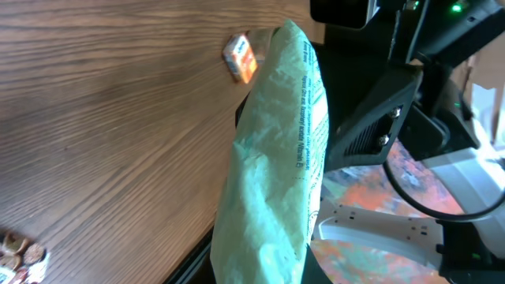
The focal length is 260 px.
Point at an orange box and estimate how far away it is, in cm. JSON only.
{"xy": [237, 52], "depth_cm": 43.9}
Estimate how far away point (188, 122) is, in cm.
39.2
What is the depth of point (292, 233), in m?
0.068
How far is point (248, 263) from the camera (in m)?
0.065
